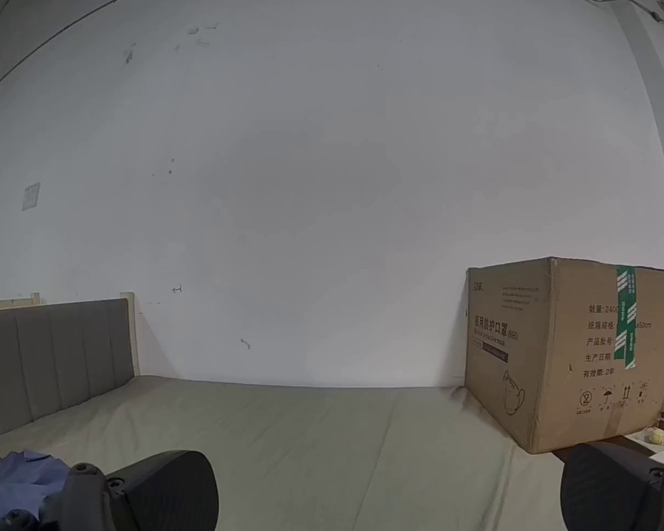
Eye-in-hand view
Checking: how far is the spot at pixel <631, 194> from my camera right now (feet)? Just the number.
3.6
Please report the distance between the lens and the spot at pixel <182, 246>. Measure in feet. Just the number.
4.3
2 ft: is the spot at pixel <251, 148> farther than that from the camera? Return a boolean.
true
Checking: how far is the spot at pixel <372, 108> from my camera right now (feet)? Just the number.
4.2
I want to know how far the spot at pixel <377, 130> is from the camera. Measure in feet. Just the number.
4.2
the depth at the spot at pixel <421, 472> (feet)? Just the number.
1.8
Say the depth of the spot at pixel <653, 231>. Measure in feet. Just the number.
3.5
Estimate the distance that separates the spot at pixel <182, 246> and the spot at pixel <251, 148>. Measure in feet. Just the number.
1.7
